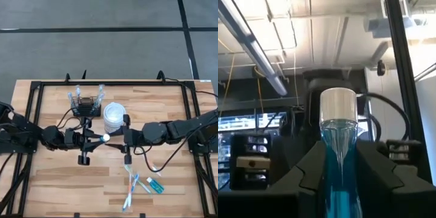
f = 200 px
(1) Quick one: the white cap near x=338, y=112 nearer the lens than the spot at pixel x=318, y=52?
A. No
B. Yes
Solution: B. Yes
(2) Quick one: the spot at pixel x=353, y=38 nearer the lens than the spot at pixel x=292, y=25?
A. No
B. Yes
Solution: A. No
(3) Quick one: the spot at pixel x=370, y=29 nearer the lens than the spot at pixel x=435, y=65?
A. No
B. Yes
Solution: B. Yes
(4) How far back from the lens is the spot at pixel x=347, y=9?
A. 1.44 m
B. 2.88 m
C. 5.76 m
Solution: B. 2.88 m
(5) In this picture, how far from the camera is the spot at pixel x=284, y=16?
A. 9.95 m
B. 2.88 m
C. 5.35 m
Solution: B. 2.88 m
